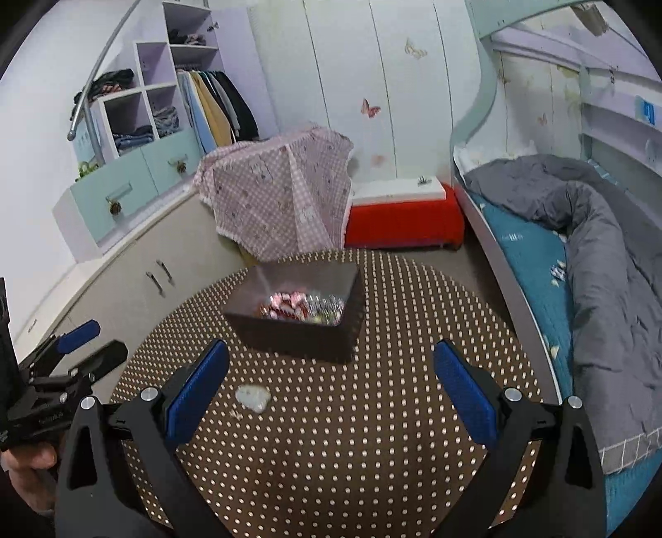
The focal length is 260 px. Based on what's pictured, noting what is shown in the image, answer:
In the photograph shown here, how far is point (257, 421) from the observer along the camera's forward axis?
21.9 centimetres

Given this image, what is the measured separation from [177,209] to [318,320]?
0.901 meters

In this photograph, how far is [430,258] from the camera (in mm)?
1464

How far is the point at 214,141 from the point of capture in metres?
1.089

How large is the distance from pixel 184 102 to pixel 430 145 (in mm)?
1450

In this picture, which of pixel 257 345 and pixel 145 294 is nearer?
pixel 257 345

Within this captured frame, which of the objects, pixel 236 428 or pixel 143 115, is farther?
pixel 143 115

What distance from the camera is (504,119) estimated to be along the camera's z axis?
3.699ft

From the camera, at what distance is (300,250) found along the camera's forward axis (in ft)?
3.440

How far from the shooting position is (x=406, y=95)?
1.229 m

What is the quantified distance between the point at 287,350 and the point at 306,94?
1.598 m

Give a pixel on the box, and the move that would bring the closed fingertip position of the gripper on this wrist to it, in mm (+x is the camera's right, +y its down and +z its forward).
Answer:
(300, 333), offset (-30, 25, 115)

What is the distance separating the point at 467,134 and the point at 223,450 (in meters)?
1.765

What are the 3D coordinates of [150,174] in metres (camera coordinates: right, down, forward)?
(-0.753, -0.405, 0.824)

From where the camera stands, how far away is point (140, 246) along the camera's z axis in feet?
2.379

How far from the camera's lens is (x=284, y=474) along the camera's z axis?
0.174 meters

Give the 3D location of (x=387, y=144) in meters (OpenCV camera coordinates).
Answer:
(0.361, -0.801, 1.456)

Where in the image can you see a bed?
(579, 256)
